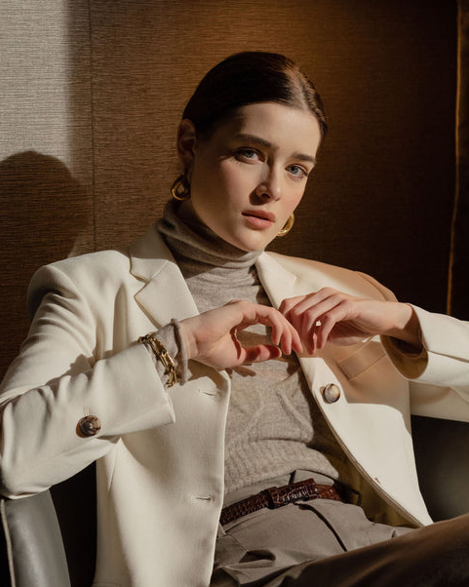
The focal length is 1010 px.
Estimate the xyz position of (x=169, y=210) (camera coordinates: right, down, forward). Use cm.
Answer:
(-11, -14, 167)

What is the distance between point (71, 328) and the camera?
58.3 inches

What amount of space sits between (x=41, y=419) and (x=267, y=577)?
372mm

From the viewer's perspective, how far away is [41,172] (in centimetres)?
191

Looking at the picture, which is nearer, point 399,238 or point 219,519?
point 219,519

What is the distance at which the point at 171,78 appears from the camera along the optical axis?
2.03 meters

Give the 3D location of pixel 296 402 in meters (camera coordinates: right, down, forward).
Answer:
(0.10, 0.17, 1.62)

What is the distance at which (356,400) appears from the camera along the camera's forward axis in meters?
1.67

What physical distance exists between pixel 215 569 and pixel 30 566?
0.30 metres

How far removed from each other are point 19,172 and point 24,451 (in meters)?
0.75

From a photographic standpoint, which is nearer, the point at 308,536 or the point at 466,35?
the point at 308,536

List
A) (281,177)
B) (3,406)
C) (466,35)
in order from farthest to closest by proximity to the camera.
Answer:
1. (466,35)
2. (281,177)
3. (3,406)

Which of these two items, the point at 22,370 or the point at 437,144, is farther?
the point at 437,144

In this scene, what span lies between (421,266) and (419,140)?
11.3 inches

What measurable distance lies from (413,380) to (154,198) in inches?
26.4

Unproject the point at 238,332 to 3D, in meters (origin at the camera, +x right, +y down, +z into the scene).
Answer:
(0.01, 0.06, 1.60)

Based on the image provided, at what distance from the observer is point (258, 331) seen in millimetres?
1665

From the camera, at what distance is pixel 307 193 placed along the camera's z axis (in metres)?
2.20

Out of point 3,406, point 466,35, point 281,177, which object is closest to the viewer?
point 3,406

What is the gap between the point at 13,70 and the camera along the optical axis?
187 centimetres

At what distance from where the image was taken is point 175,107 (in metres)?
2.03

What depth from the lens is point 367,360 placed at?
67.7 inches

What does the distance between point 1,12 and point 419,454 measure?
109 cm
